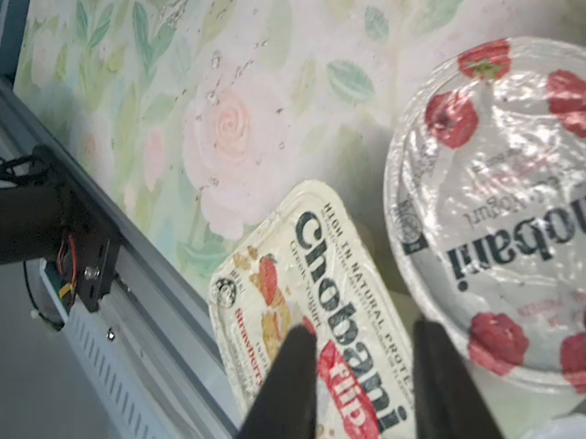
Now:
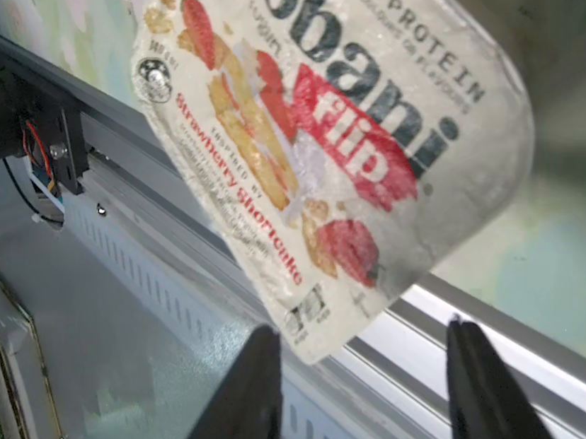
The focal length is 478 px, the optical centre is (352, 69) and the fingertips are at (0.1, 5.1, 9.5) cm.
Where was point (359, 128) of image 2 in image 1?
[354, 390]
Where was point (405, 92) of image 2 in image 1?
[383, 383]
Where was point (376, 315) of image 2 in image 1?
out of view
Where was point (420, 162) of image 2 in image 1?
[383, 424]
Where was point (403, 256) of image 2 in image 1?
out of view
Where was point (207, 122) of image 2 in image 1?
[255, 337]
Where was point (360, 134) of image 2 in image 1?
[354, 394]
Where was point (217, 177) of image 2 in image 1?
[250, 375]
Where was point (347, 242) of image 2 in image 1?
out of view
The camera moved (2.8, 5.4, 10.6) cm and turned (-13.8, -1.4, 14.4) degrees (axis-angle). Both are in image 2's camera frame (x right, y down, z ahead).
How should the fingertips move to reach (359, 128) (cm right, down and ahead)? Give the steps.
In image 1: (354, 390)
Lens distortion: small, but non-square pixels can throw off triangulation
Depth by eye ≈ 10.1 cm
Right of the camera = (x - centre x) * depth / focal length = (359 - 352) * 10.1 / 478 = 0.1 cm
Down from the camera = (y - centre y) * depth / focal length = (128 - 69) * 10.1 / 478 = 1.2 cm
Offset = (right, down, depth) - fingertips = (0.1, 1.2, 10.1) - (0.1, 5.1, 9.5) = (0.0, -3.9, 0.6) cm
Would the fingertips close on that exact spot? no
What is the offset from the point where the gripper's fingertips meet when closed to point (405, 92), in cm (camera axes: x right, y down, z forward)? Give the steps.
In image 1: (383, 383)
Lens distortion: small, but non-square pixels can throw off triangulation
Depth by eye ≈ 9.2 cm
Right of the camera = (x - centre x) * depth / focal length = (405 - 352) * 9.2 / 478 = 1.0 cm
Down from the camera = (y - centre y) * depth / focal length = (92 - 69) * 9.2 / 478 = 0.4 cm
Offset = (right, down, depth) - fingertips = (1.0, 0.4, 9.2) - (0.1, 5.1, 9.5) = (0.9, -4.7, -0.3) cm
Would the fingertips close on that exact spot? no
